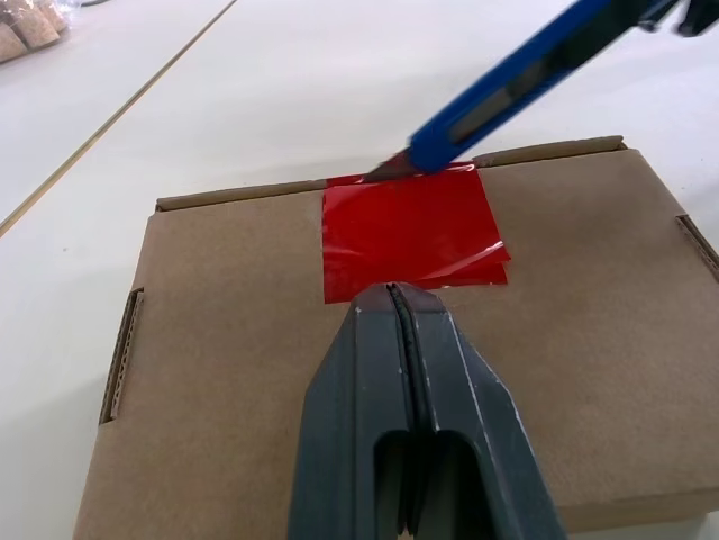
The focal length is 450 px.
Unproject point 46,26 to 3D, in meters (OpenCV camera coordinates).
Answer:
(-0.231, -0.181, 0.323)

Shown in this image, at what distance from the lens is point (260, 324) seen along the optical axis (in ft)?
0.351

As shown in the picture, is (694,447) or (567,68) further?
(567,68)

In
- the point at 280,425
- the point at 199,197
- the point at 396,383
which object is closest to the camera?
the point at 396,383

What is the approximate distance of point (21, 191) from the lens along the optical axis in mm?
242

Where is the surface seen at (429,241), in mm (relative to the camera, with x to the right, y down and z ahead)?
(19, -8, 119)

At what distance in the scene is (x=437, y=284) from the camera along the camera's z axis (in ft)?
0.366

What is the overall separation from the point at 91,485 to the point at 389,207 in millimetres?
96

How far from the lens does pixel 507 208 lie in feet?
0.407

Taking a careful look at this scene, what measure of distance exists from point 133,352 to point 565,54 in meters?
0.130

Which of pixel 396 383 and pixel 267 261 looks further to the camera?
pixel 267 261

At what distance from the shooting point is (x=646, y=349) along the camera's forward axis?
0.096 m

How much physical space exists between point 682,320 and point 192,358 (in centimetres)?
11.3

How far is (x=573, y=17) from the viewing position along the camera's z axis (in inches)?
4.29

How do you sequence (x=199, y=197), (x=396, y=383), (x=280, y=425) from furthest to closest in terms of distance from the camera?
(x=199, y=197)
(x=280, y=425)
(x=396, y=383)

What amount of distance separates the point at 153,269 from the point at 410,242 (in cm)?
7.0

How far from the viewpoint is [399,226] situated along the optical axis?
0.123 m

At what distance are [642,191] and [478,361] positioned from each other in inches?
3.51

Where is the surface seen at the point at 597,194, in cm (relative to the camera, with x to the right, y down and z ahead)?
(6.7, -2.2, 12.4)

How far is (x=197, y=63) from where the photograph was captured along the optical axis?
31.1cm

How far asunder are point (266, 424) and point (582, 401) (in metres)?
0.066

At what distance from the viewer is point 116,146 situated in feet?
0.845

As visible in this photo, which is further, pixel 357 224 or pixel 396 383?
pixel 357 224
